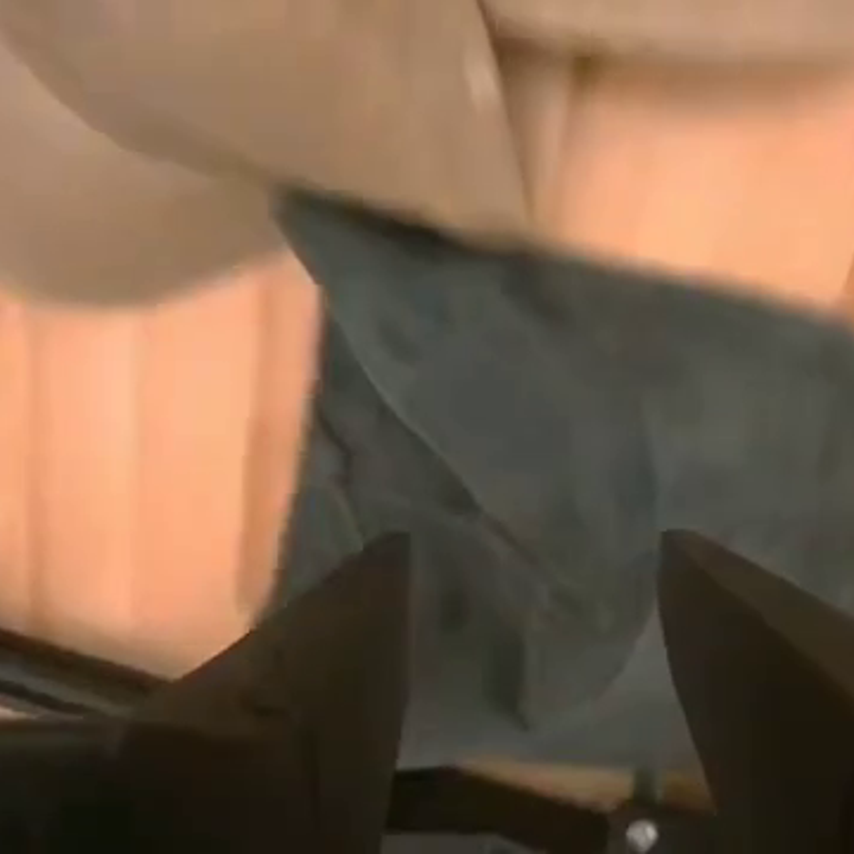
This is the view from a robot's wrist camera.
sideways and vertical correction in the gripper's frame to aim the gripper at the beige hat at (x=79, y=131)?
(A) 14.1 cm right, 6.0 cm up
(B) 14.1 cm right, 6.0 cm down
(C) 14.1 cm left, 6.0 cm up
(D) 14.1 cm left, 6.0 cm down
C
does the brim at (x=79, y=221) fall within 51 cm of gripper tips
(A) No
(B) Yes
B
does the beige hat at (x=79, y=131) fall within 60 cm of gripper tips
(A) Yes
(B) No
A
